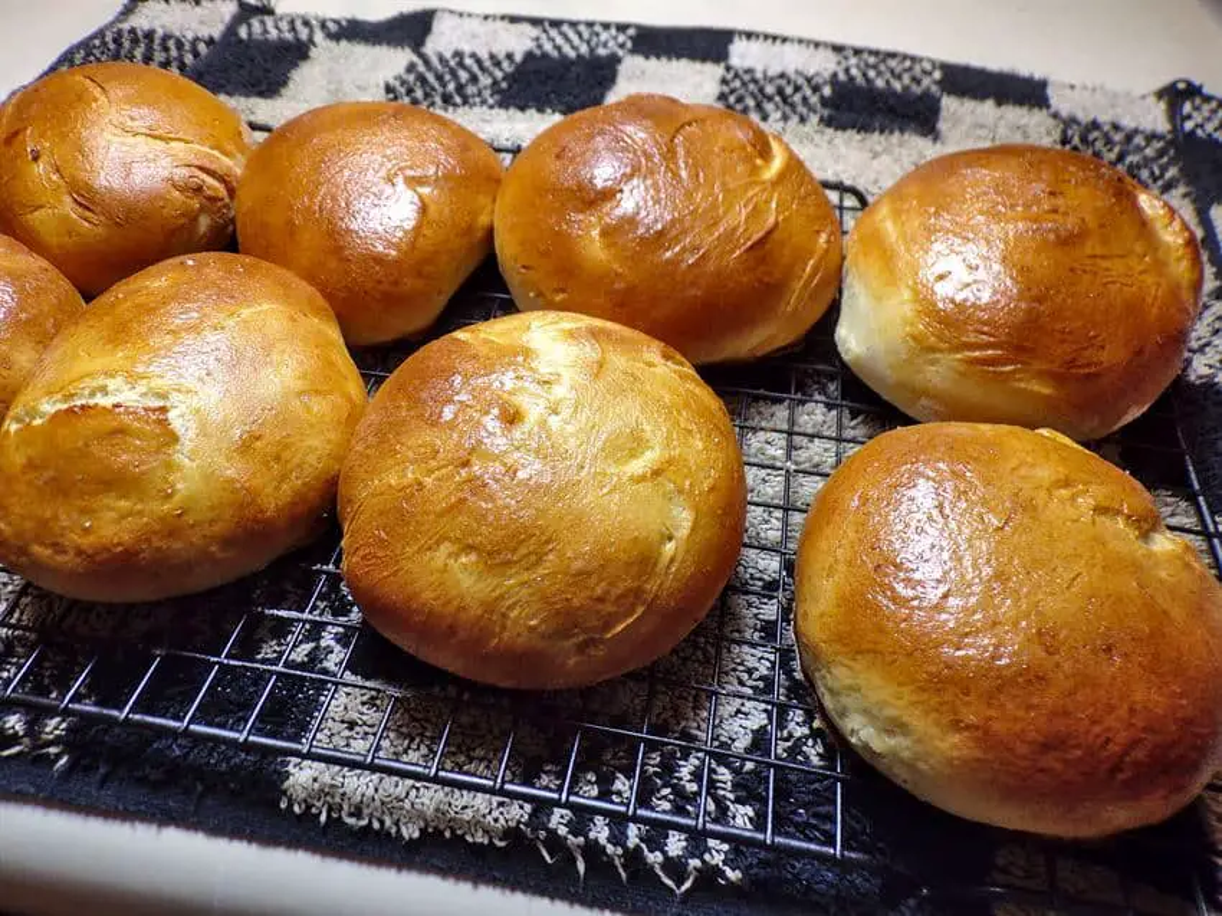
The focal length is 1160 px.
What would you say the width of the golden brown bun at (541, 502) is?
0.102 meters.
What's the depth to the golden brown bun at (541, 502)?
0.288 meters.
